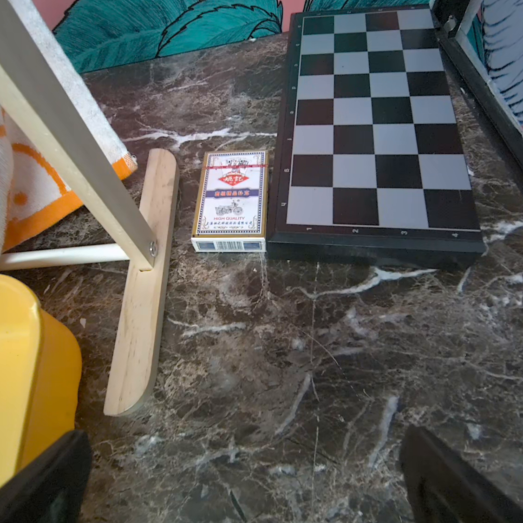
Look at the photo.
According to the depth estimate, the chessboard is 233 millimeters from the camera.
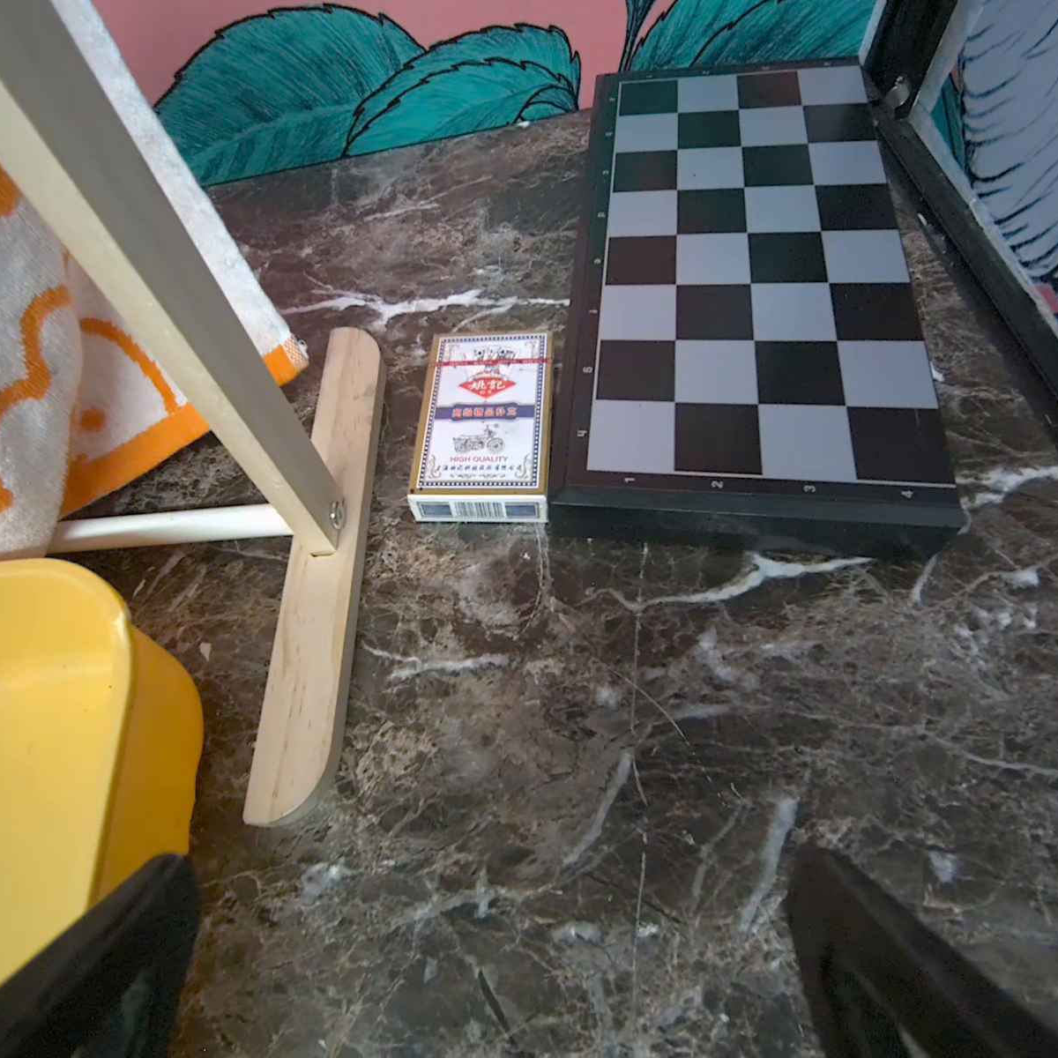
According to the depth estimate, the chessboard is 234 millimeters from the camera.
